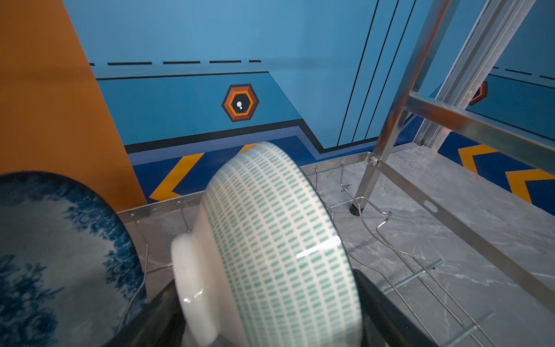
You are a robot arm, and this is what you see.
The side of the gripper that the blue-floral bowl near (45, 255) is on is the left.
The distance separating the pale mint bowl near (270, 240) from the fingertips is 4 cm.
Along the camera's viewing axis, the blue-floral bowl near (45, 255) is 11 cm out.
